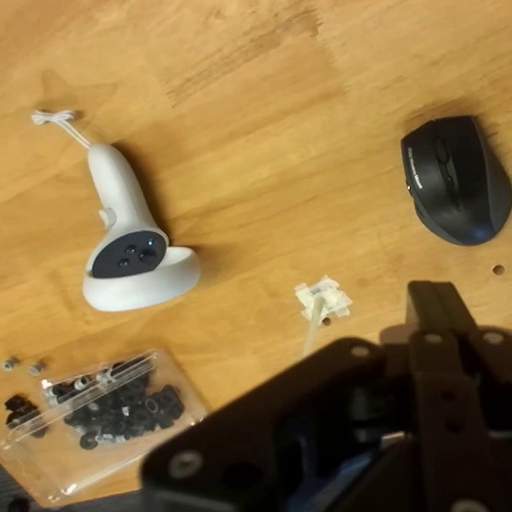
- Please work out how wide the mouse is. (Unit: cm)
= 6.6
